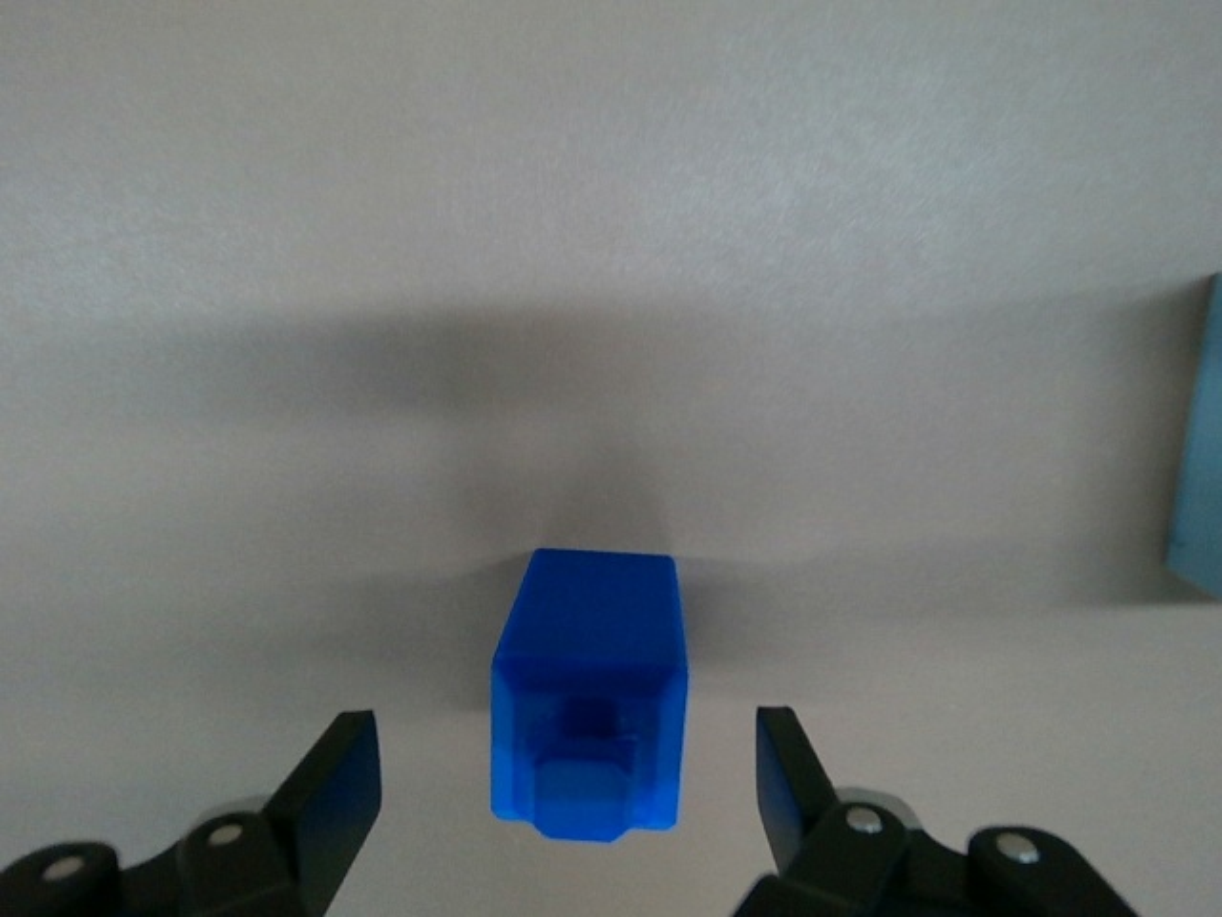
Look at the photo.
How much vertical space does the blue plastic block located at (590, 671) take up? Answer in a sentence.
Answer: Its top is 81 millimetres up.
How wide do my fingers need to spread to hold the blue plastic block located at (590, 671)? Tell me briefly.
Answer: The blue plastic block located at (590, 671): about 45 millimetres.
